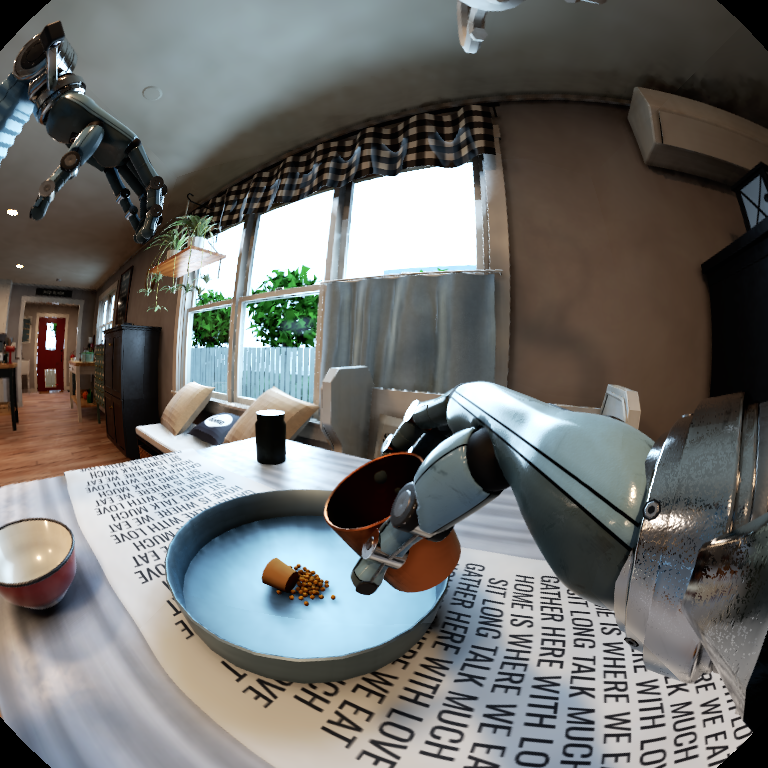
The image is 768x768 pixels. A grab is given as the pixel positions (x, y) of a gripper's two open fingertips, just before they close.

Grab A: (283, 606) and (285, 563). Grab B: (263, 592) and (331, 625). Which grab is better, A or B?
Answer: A

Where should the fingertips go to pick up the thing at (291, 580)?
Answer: [[276, 595], [299, 566]]

